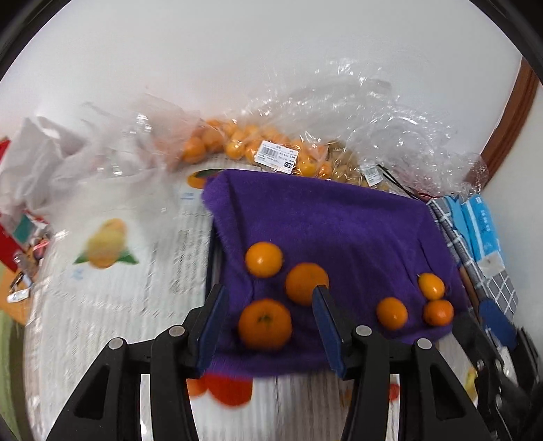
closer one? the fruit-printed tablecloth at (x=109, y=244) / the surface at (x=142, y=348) The surface at (x=142, y=348).
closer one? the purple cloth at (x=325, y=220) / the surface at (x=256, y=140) The purple cloth at (x=325, y=220).
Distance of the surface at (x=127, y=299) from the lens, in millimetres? Approx. 165 millimetres.
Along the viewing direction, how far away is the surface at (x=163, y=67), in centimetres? Approx. 25.7 centimetres.
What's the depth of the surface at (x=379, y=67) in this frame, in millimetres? Approx. 278 millimetres.
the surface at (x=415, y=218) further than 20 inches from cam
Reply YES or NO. NO.
